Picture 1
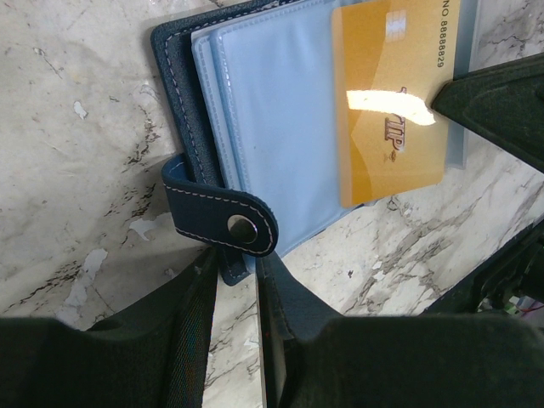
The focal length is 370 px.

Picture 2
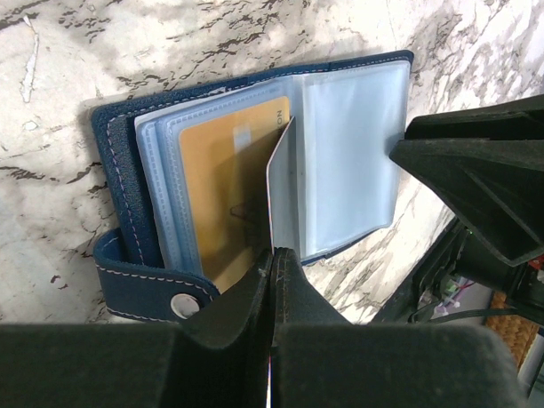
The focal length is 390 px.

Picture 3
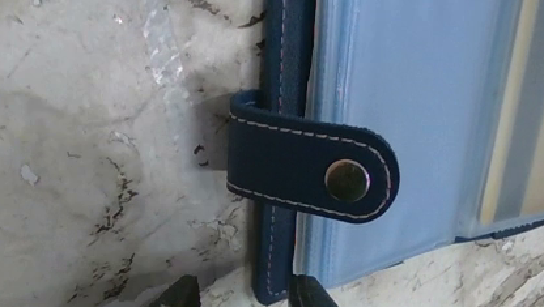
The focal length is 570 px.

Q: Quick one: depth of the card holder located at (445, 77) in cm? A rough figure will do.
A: 16
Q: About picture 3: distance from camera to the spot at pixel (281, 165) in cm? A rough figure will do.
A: 13
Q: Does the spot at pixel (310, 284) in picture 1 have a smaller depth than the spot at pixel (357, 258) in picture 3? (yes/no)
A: No.
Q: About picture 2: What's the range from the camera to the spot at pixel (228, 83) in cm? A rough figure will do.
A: 14
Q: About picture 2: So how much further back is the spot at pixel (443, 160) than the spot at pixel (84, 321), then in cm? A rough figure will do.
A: 5
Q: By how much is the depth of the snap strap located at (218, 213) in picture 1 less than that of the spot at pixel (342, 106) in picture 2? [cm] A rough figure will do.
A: 7
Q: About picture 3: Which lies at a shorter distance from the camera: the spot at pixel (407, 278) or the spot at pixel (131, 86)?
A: spot at pixel (131, 86)
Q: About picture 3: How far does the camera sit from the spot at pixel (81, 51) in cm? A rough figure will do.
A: 12
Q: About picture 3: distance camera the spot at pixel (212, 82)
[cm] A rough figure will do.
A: 14
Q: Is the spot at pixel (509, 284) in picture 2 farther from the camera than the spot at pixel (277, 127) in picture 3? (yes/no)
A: Yes.
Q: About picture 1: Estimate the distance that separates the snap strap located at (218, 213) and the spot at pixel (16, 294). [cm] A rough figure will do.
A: 7
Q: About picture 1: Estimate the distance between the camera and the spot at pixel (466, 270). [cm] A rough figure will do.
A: 33
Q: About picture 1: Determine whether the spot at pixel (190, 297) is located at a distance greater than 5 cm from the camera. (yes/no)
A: Yes.
